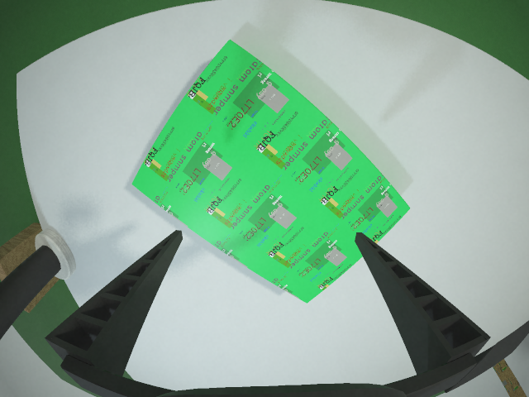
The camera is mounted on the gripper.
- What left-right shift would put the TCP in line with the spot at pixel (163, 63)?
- left 4.0 inches
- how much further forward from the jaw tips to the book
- about 2.6 inches
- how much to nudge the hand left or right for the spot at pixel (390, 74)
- right 4.8 inches
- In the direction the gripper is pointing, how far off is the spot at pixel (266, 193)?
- about 2.6 inches
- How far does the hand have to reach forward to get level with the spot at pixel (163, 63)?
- about 3.9 inches
